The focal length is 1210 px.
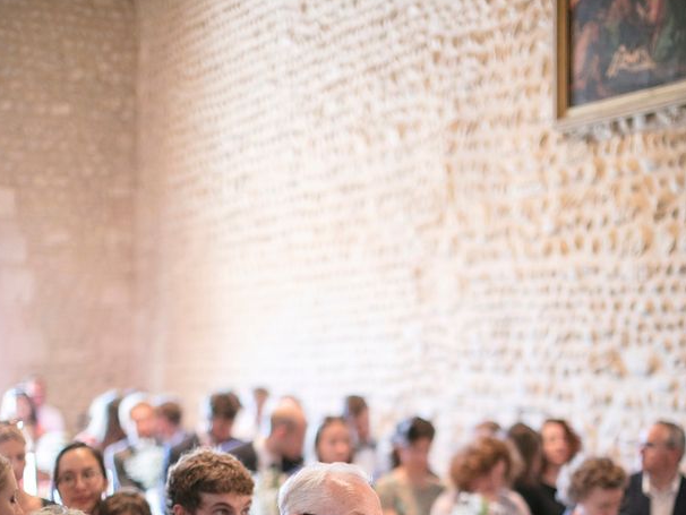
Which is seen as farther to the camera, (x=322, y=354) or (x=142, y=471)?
(x=322, y=354)

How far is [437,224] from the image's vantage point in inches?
385

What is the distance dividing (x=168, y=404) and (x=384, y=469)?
1830 millimetres

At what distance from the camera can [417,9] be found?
10.2m

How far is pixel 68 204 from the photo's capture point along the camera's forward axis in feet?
49.4

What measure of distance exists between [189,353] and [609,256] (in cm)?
712

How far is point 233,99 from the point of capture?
43.7 feet

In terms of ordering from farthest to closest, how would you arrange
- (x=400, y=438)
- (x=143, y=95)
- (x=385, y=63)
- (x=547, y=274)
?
(x=143, y=95) → (x=385, y=63) → (x=547, y=274) → (x=400, y=438)

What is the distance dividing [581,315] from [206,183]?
21.6ft

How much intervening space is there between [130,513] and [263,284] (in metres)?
8.63

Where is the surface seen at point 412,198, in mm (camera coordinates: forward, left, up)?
(10108, -584, 494)

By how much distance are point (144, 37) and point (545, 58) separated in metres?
8.00

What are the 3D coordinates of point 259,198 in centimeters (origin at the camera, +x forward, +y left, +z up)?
(1269, 88, 62)

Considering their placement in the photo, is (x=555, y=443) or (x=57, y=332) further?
(x=57, y=332)

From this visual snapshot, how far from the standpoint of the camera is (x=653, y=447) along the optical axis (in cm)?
564

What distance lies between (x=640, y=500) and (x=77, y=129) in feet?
36.1

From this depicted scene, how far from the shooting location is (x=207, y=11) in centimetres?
1396

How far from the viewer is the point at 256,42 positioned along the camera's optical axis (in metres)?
12.9

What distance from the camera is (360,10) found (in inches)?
434

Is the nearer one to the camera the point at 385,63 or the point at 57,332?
the point at 385,63

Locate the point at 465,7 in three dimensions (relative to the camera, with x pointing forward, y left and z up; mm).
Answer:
(9533, -971, 1978)

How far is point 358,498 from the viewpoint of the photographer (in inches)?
104

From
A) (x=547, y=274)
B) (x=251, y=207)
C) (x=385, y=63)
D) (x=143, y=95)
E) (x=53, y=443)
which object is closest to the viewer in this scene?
(x=53, y=443)
